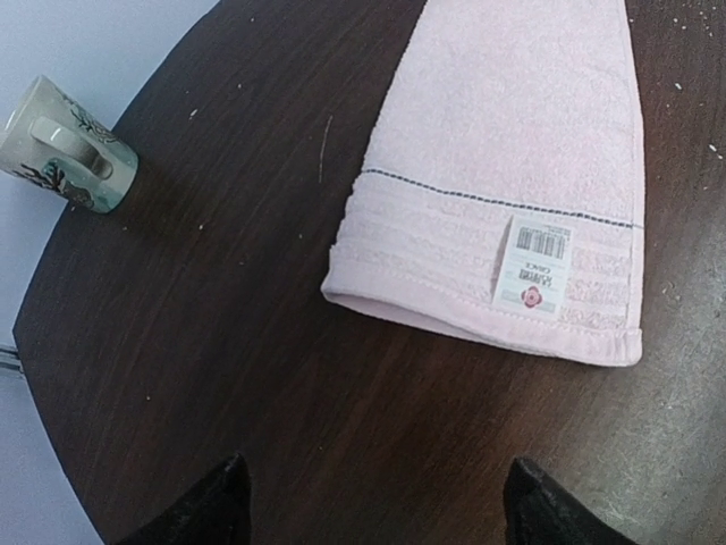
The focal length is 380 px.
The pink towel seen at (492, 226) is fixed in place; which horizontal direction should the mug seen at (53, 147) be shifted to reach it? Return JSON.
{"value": "right"}

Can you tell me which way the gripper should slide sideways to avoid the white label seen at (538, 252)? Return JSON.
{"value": "left"}

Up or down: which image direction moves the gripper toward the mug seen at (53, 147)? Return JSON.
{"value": "up"}

